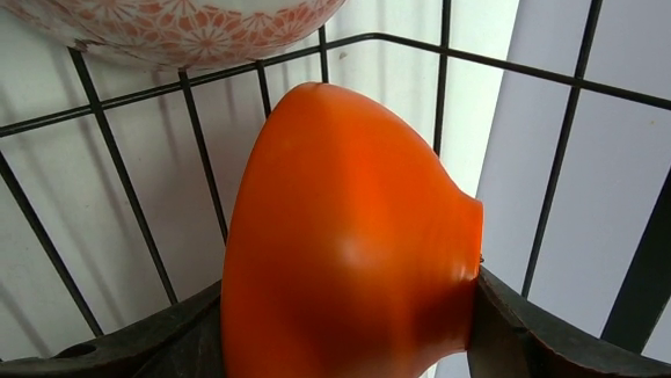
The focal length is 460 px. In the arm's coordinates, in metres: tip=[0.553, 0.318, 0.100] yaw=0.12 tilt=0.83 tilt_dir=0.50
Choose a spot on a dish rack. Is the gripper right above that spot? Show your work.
Dish rack: at (629, 326)
Going straight down, the gripper lands at: (239, 182)
Gap right in the picture ≈ 0.068 m
Gap up in the picture ≈ -0.029 m
Picture right, in the arm's axes = (cos(yaw), sin(yaw)) = (cos(0.12), sin(0.12)) = (0.993, 0.120)
Picture up, in the arm's axes = (-sin(yaw), cos(yaw)) = (-0.120, 0.993)
Move = gap right × picture right + gap up × picture up = 0.068 × (0.993, 0.120) + (-0.029) × (-0.120, 0.993) = (0.071, -0.021) m
New position = tip + move = (0.553, 0.318) + (0.071, -0.021) = (0.624, 0.297) m
Distance to move = √(0.071² + (-0.021)²) = 0.074 m
Lined up (within 0.02 m)? 0.074 ≥ 0.02, so no
